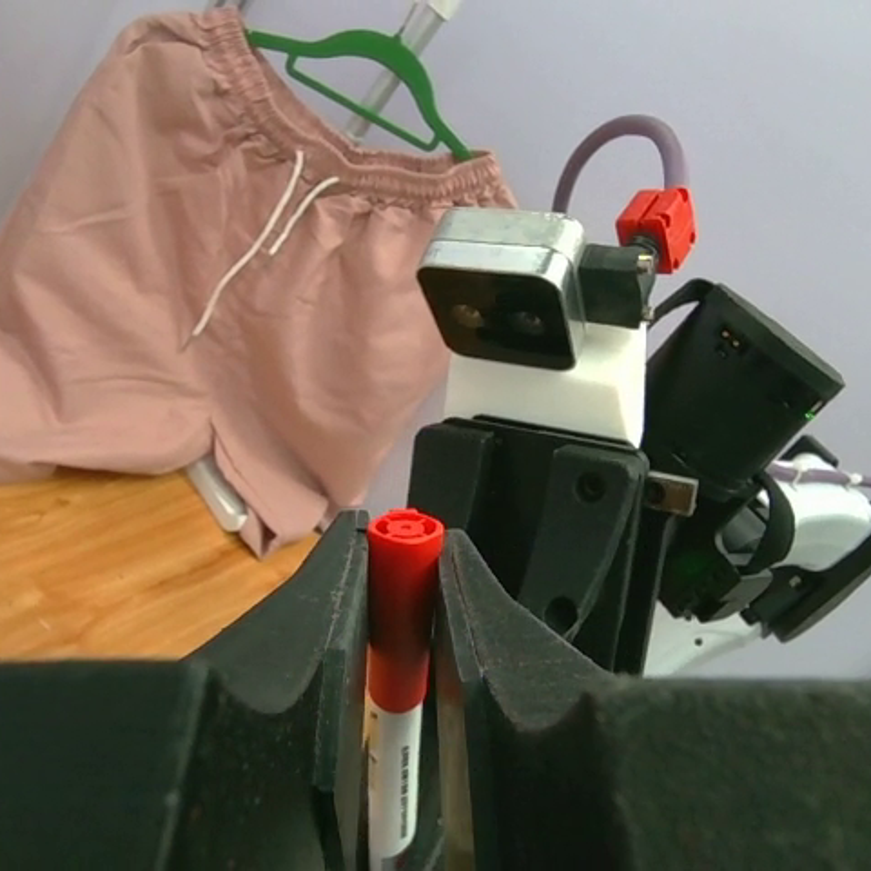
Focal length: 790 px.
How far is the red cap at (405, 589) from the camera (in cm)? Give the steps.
Real size ≈ 3.7 cm
Edges: (405, 510), (405, 710)
Size in pixels = 710 - 510 = 200 px
Depth = focal length * real size / size in pixels = 790 * 3.7 / 200 = 14.6 cm
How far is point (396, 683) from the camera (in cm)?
13.9
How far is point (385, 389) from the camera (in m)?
0.799
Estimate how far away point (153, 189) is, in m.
0.694
